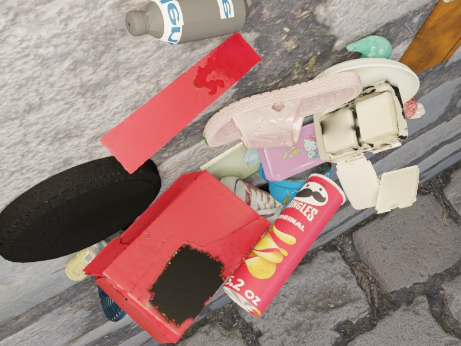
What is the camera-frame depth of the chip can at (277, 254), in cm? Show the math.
Opposite edges: (333, 181), (239, 306)
True span across the line of sight: about 23.5 cm
Span in pixels = sqrt((333 - 239)^2 + (306 - 181)^2) = 156 px
Focal length: about 530 px
Depth = focal length * true span / span in pixels = 530 * 23.5 / 156 = 79.8 cm
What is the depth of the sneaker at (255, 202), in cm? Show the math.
Opposite edges: (225, 177), (276, 219)
True span across the line of sight: about 12.4 cm
Span in pixels = sqrt((276 - 225)^2 + (219 - 177)^2) = 66 px
Depth = focal length * true span / span in pixels = 530 * 12.4 / 66 = 99.6 cm
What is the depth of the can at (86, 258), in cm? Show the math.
Opposite edges: (102, 240), (78, 281)
True span across the line of sight: about 8.0 cm
Span in pixels = sqrt((102 - 78)^2 + (281 - 240)^2) = 48 px
Depth = focal length * true span / span in pixels = 530 * 8.0 / 48 = 88.3 cm
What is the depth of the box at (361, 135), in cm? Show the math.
Opposite edges: (369, 85), (401, 208)
True span across the line of sight: about 19.2 cm
Span in pixels = sqrt((401 - 369)^2 + (208 - 85)^2) = 127 px
Depth = focal length * true span / span in pixels = 530 * 19.2 / 127 = 80.1 cm
